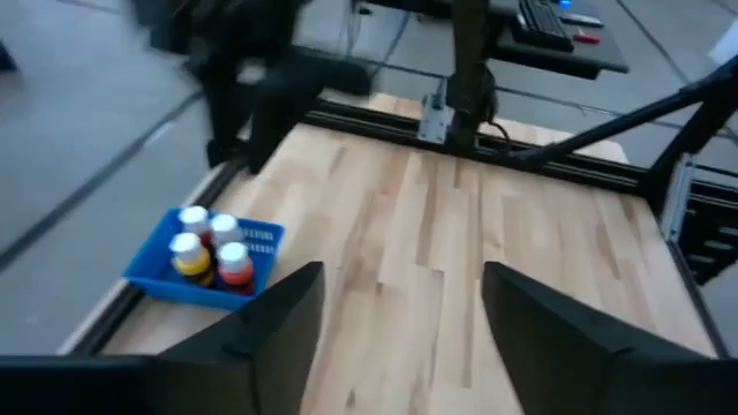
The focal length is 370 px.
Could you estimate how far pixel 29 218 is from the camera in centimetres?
157.9

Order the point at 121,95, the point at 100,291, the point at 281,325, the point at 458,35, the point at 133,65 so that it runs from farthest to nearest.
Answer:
the point at 133,65, the point at 121,95, the point at 100,291, the point at 458,35, the point at 281,325

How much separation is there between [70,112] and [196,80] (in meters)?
2.467

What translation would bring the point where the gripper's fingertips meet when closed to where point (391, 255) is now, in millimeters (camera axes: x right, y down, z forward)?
(18, 45, 431)

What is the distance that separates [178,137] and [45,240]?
31.38 inches

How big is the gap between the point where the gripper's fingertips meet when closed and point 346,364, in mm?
353

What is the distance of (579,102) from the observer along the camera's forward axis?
2707 mm

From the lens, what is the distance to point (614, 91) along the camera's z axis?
2877 mm

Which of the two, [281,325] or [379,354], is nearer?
[281,325]

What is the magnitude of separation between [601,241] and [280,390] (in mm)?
659

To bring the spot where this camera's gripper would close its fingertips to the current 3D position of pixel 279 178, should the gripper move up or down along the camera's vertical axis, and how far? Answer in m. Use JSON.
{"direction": "up", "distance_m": 0.075}

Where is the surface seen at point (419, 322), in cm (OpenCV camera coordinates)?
(5.9, 14.0, 47.1)

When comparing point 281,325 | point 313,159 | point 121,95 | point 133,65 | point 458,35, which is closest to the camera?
point 281,325

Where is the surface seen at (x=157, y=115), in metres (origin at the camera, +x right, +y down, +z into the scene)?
(-1.254, -0.556, 2.164)

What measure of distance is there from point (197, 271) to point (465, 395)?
32.8 cm

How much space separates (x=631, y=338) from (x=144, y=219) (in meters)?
1.883

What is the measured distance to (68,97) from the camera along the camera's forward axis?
2.200m

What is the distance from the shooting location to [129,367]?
35mm

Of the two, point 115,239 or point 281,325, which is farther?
point 115,239

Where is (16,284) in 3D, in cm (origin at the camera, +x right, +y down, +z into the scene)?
(-131.4, 27.0, 136.8)

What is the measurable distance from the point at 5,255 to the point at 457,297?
5.957ft

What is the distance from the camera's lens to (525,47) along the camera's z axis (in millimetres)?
993

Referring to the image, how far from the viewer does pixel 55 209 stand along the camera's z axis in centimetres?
162.7

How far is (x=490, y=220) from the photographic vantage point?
0.608 meters

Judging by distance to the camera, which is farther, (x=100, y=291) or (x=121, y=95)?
(x=121, y=95)

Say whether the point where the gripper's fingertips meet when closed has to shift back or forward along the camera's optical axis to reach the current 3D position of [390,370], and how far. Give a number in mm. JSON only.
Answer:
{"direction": "forward", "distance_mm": 315}

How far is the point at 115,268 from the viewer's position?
57.20 inches
